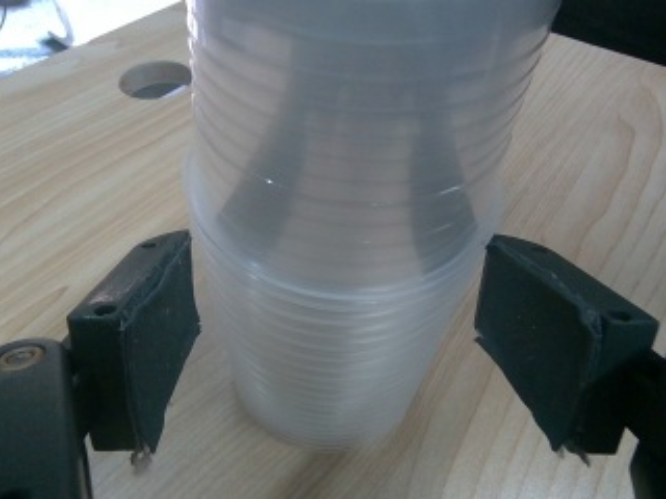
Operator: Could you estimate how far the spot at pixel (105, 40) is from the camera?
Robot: Seen from the camera, the spot at pixel (105, 40) lies at a depth of 13.1 inches.
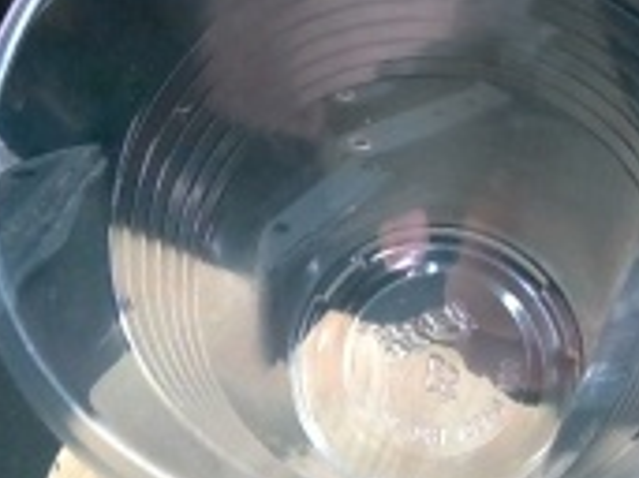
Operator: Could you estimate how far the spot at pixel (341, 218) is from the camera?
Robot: Seen from the camera, the spot at pixel (341, 218) lies at a depth of 5.6 inches.
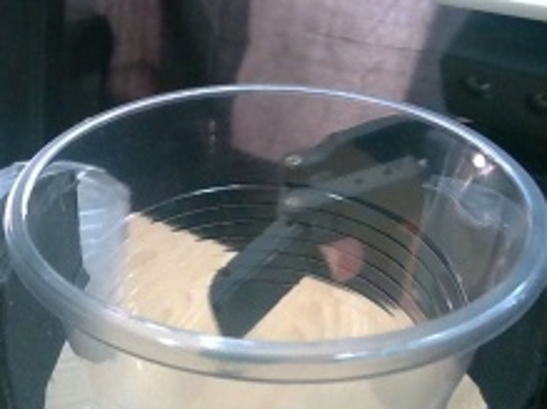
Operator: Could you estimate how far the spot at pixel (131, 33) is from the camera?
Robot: Seen from the camera, the spot at pixel (131, 33) lies at a depth of 58.2 inches.
